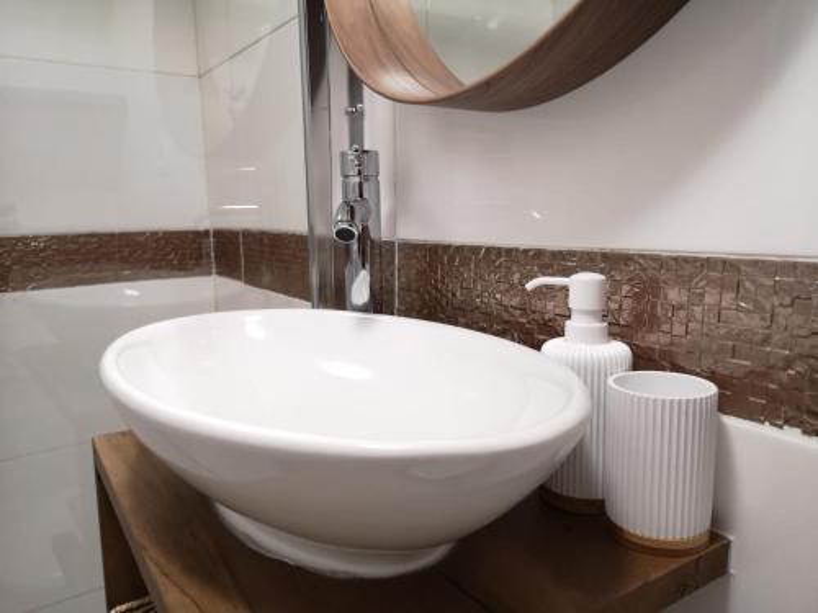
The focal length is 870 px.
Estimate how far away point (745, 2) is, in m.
0.585
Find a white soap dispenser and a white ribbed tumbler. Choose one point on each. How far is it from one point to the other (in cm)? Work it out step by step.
White soap dispenser: pixel (594, 375), depth ≈ 62.7 cm
White ribbed tumbler: pixel (661, 458), depth ≈ 57.8 cm
Gap across the image ≈ 6.2 cm
Depth gap = 62.7 − 57.8 = 4.9 cm
Straight-line distance = √(gap across the image² + depth gap²) = √(6.2² + 4.9²) = 7.9 cm
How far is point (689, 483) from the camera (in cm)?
57.8
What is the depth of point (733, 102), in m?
0.595
